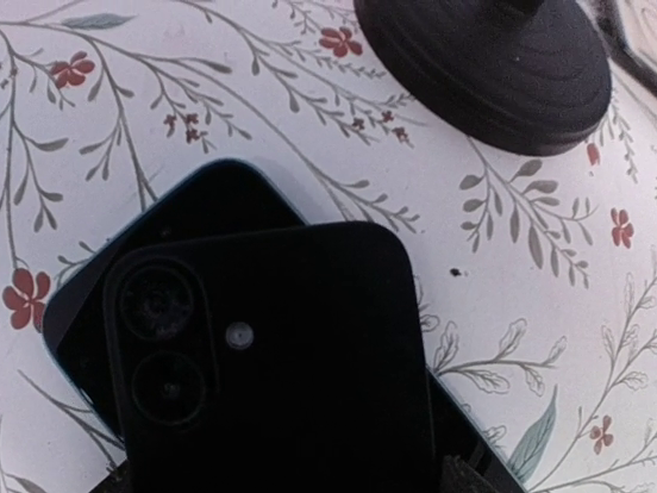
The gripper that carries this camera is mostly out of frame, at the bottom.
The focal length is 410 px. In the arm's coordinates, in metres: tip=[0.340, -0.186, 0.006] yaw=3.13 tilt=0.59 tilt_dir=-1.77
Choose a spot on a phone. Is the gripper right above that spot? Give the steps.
Phone: at (268, 363)
Where the gripper would land: (293, 485)
Error right in the image: about -0.006 m
Error up in the image: about 0.033 m
Image right, in the arm's axes = (cos(yaw), sin(yaw)) = (cos(3.13), sin(3.13)) = (-1.000, 0.012)
Image up, in the arm's axes = (-sin(yaw), cos(yaw)) = (-0.012, -1.000)
Move = error right * image right + error up * image up = -0.006 * (-1.000, 0.012) + 0.033 * (-0.012, -1.000) = (0.006, -0.033) m
Goal = tip + move = (0.340, -0.186) + (0.006, -0.033) = (0.346, -0.219) m
Distance to move = sqrt(0.006^2 + (-0.033)^2) = 0.034 m
Lined up (within 0.02 m)? 0.034 >= 0.02, so no
